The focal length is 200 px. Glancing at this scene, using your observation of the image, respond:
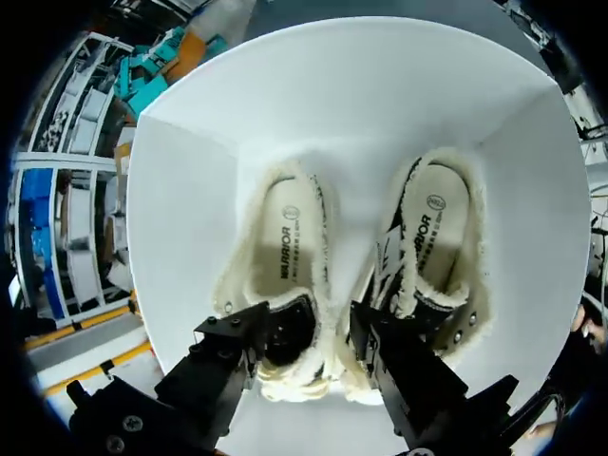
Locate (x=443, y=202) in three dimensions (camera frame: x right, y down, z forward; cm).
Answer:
(11.3, -2.6, 14.2)

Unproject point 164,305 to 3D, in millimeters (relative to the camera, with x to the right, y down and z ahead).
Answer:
(-114, 56, 120)

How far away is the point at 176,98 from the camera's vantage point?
90mm

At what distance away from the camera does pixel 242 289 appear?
0.496 ft

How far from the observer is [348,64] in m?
0.081

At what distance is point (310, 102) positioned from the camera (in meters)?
0.128

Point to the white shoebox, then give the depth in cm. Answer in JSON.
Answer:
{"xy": [180, 237], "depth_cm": 14.4}

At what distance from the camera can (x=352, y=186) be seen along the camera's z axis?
0.190 metres

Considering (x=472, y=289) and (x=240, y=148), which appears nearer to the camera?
(x=472, y=289)

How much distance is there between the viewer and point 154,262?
0.115 metres

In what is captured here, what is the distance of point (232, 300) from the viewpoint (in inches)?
5.59

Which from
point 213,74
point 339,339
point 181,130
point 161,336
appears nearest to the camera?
point 213,74

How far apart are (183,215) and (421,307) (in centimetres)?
19.6

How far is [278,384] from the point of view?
0.472 ft

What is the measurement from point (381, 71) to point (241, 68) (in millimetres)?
81

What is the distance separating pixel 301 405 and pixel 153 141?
0.362 meters

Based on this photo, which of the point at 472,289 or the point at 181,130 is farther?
the point at 181,130

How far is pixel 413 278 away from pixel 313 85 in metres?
0.134
